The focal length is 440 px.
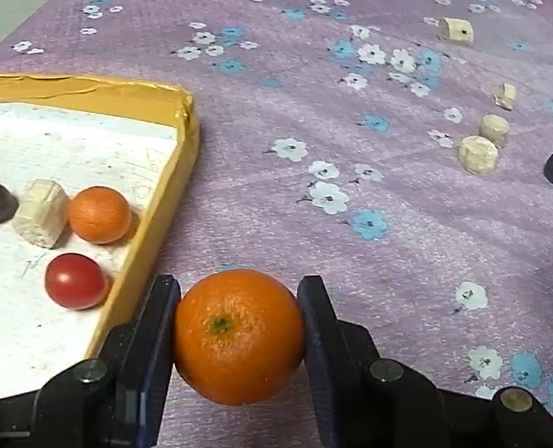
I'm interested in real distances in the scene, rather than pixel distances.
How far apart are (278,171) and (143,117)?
0.327ft

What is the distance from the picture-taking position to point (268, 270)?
227 millimetres

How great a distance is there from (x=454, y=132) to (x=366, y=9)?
0.229 metres

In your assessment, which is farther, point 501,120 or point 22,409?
point 501,120

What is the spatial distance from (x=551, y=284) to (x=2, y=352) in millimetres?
294

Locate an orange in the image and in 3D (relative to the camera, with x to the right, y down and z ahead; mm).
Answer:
(240, 337), at (-8, 25, 96)

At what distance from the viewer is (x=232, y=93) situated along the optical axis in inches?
12.89

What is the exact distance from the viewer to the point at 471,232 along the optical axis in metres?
0.241

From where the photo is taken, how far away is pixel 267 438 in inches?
6.68

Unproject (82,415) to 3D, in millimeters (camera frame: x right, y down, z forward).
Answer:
(-32, 34, 65)

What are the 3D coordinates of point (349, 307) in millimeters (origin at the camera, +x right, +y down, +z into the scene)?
(36, 41, 213)

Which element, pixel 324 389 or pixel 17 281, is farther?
pixel 17 281

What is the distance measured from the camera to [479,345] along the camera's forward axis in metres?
0.196

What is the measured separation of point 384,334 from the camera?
0.666 ft

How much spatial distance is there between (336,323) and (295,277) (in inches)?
5.00

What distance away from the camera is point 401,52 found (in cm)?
36.0

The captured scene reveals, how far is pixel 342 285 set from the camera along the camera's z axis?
8.70 inches

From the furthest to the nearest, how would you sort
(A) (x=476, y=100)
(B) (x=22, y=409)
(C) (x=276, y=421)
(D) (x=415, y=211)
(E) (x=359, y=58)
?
(E) (x=359, y=58)
(A) (x=476, y=100)
(D) (x=415, y=211)
(C) (x=276, y=421)
(B) (x=22, y=409)

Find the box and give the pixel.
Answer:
[190,148]
